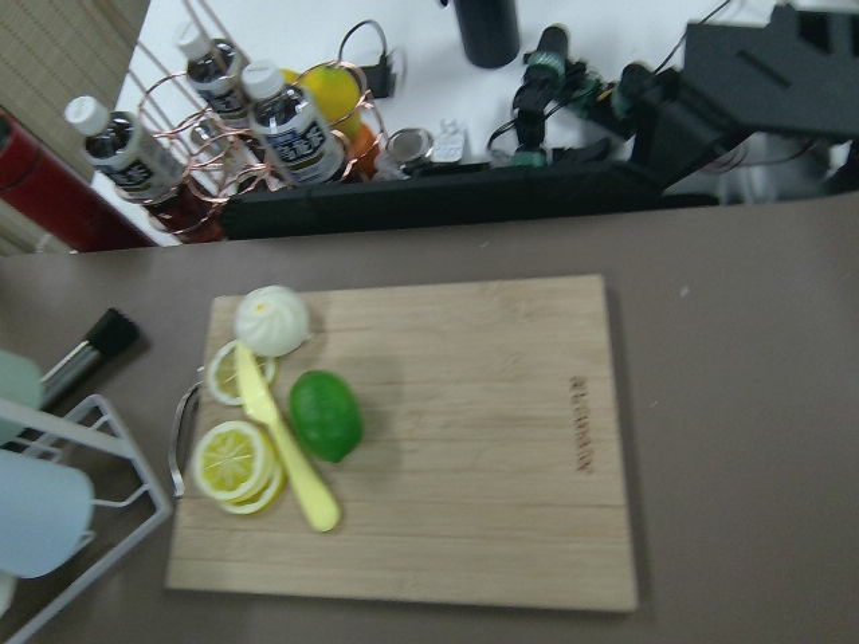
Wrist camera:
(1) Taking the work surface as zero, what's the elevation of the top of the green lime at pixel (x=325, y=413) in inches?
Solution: 2.3
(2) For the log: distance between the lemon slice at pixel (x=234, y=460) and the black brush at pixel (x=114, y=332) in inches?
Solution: 7.5
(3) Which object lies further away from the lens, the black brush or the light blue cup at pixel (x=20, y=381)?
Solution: black brush
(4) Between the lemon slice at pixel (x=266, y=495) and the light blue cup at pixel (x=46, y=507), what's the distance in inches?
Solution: 5.5
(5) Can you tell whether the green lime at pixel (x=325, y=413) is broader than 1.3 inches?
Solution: Yes.
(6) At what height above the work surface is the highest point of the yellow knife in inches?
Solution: 1.0
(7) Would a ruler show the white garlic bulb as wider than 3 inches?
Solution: No.
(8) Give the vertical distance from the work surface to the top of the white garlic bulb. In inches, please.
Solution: 2.3
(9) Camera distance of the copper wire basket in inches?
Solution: 27.3
